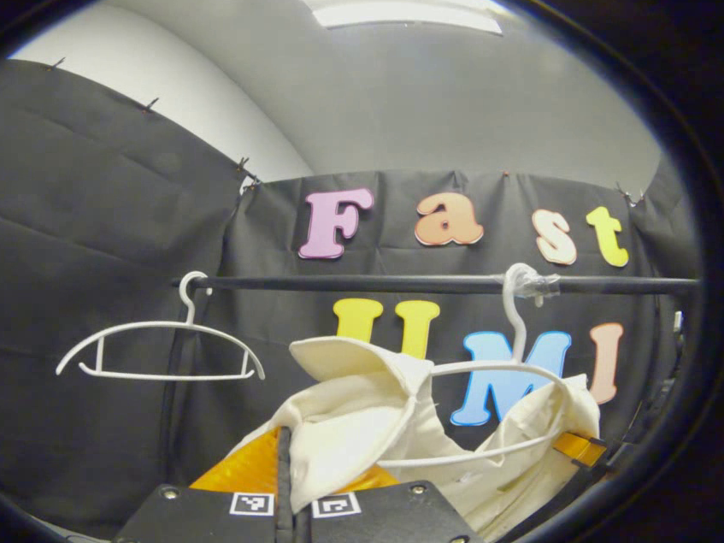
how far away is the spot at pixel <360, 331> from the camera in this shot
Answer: Approx. 82.7 cm.
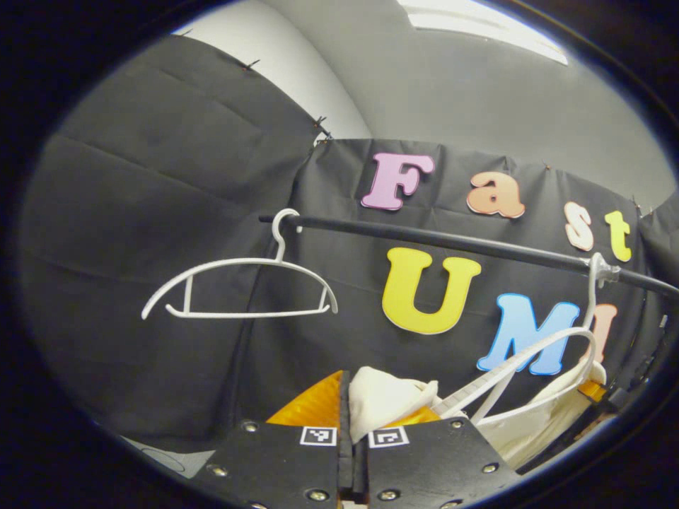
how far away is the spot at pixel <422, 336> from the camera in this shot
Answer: Approx. 66.0 cm.
